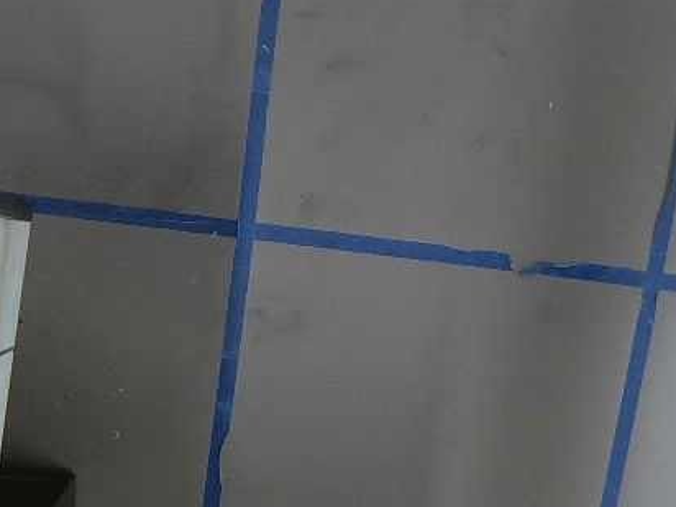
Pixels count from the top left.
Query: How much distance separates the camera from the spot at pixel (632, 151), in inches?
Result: 17.6 inches
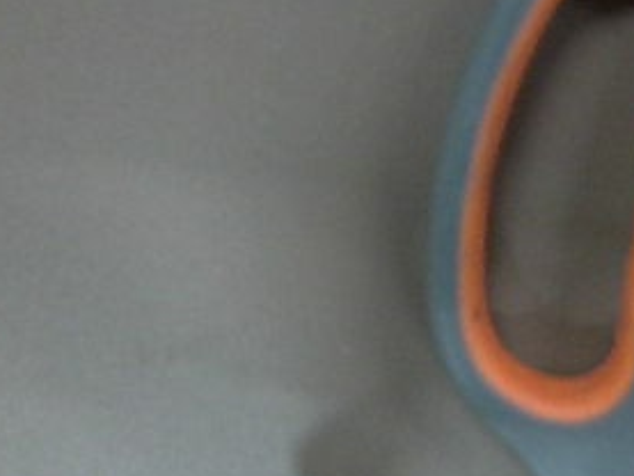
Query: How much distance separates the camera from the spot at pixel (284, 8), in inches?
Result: 5.6 inches
